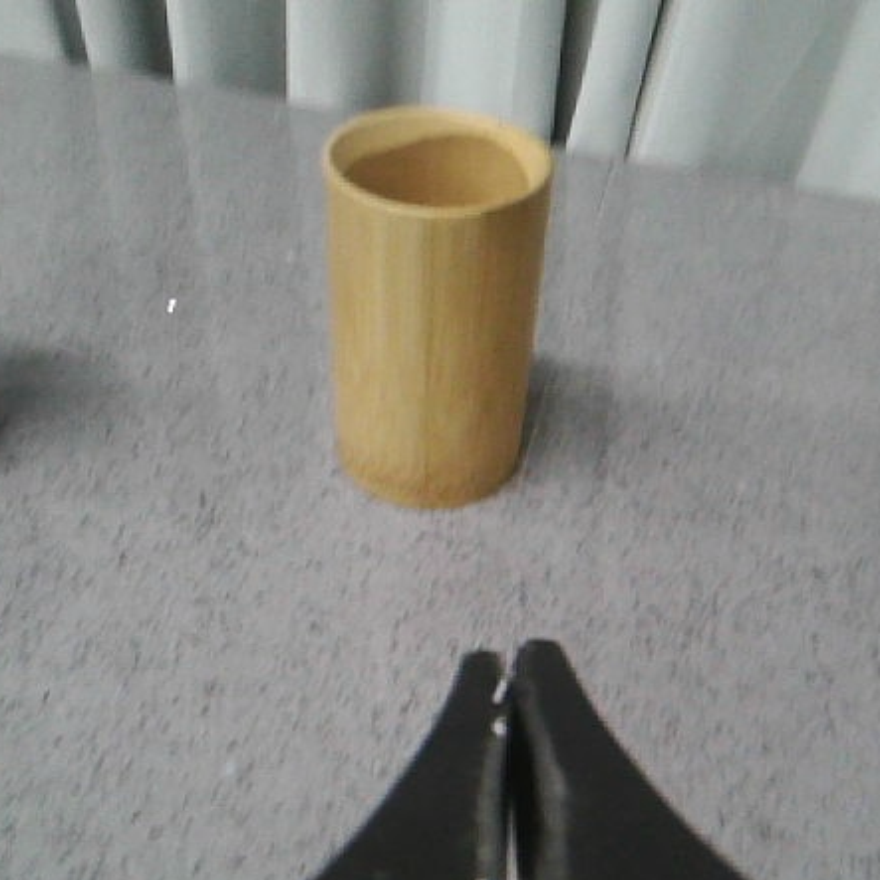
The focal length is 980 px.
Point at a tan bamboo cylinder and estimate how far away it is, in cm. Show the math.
Position in the image: (436, 189)
Edge pixels: (438, 110), (438, 505)
Size in pixels = 505 - 110 = 395 px
True size ~ 14.9 cm
Depth = focal length * true size / size in pixels = 980 * 14.9 / 395 = 37.0 cm
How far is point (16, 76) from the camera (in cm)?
67.5
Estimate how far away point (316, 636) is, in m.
0.337
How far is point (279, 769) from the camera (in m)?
0.297
